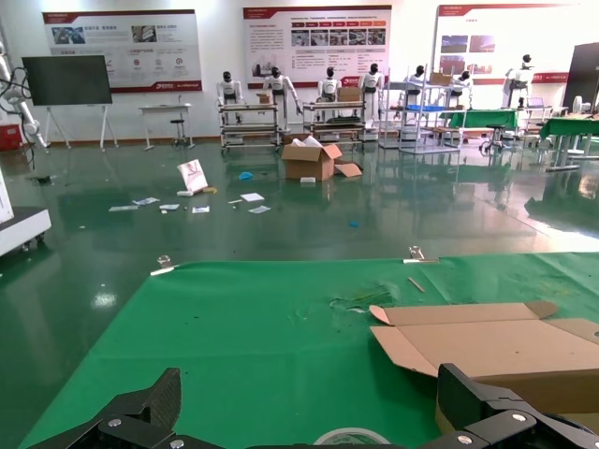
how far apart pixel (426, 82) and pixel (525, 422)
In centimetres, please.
Around 539.7 cm.
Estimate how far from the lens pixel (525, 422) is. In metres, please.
Close to 0.101 m.
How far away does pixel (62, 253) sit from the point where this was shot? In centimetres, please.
I'd estimate 248.8 cm.
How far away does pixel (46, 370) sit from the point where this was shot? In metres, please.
Roughly 1.445 m.
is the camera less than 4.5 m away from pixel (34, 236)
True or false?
true
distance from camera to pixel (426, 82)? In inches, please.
The depth is 191.5 in.
